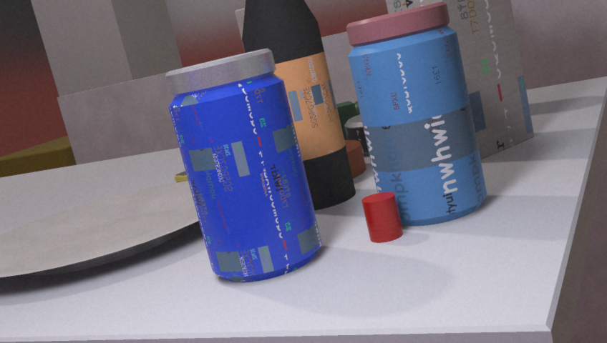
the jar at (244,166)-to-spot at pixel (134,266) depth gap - 11.3cm
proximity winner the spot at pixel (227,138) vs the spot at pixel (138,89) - the spot at pixel (227,138)
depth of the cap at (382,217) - 43.5cm
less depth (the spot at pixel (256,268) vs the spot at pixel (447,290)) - the spot at pixel (447,290)
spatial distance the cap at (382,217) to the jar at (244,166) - 9.2cm
